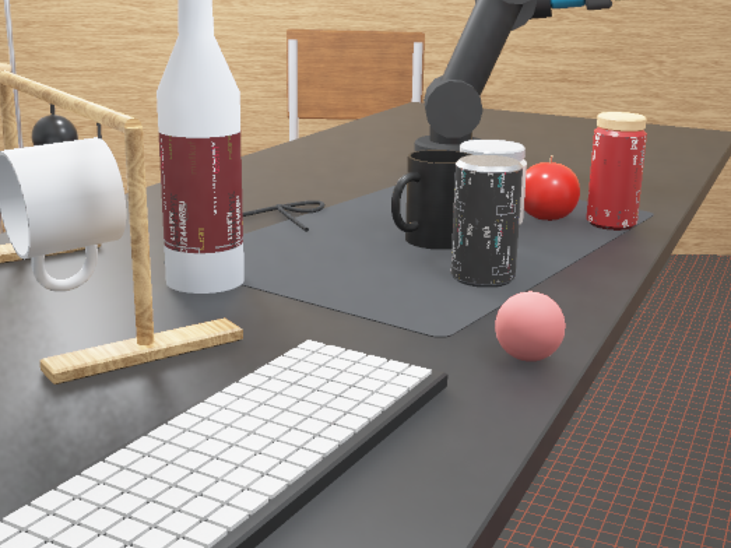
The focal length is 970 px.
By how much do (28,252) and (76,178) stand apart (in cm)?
6.8

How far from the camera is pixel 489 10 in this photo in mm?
1424

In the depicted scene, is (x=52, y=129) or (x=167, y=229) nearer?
(x=52, y=129)

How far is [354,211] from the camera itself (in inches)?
48.41

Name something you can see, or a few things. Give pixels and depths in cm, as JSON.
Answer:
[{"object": "ball", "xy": [53, 130], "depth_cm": 86.4}, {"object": "mug", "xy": [60, 203], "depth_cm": 74.8}]

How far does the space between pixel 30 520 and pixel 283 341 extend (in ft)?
1.05

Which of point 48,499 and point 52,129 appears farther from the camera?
point 52,129

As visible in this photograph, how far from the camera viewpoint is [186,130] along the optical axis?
88.4 centimetres

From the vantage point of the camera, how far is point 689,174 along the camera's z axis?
4.872ft

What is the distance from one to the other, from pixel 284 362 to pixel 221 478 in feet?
0.55

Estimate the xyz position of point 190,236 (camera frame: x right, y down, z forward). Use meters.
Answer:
(-0.163, -0.035, 0.915)

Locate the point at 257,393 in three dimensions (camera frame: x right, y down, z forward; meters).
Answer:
(-0.076, 0.085, 0.691)

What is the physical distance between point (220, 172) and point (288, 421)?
32.7 cm

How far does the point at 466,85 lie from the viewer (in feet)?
4.74

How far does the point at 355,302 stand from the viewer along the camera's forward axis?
0.92m

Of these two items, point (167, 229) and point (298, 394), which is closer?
point (298, 394)

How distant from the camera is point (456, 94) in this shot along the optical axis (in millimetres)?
1449

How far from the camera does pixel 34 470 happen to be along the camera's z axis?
62.1 cm
